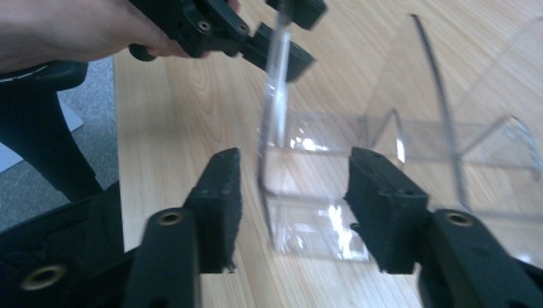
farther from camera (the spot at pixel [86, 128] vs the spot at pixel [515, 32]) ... spot at pixel [86, 128]
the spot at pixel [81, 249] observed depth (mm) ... 314
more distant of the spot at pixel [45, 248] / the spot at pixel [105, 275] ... spot at pixel [45, 248]
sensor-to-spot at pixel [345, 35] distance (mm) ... 359
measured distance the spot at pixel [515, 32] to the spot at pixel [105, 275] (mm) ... 484
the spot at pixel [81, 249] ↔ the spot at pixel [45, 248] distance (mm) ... 61
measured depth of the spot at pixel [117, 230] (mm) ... 314
